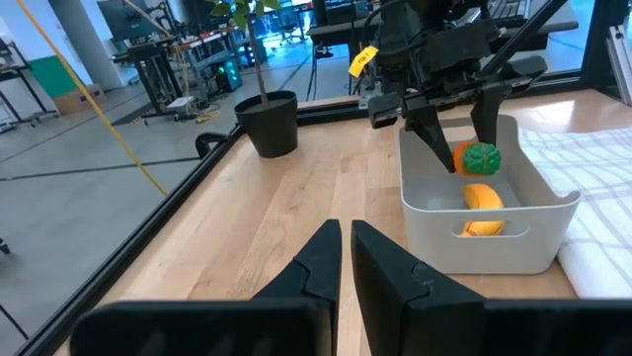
Along the gripper's pointing direction, how far is the fingertip plane from the banana near [478, 198]?
8 inches.
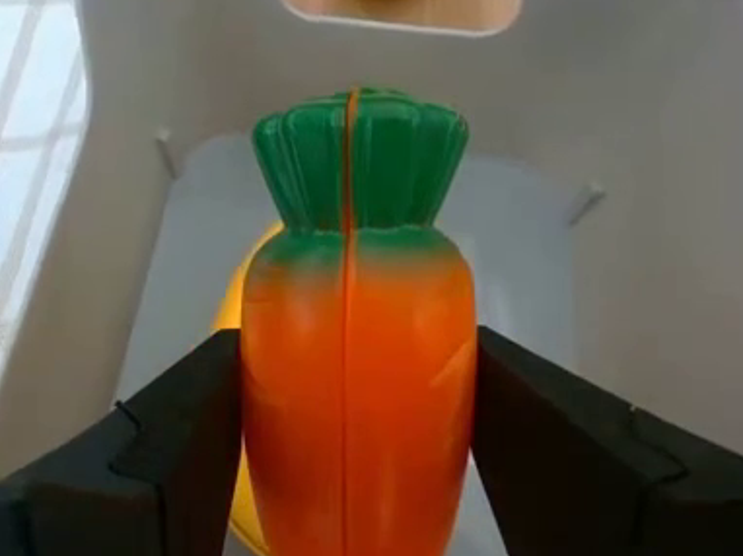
Along the gripper's pointing direction, how far is the fingertip plane from the pale grey plastic tub near [718, 203]?
1 inch.
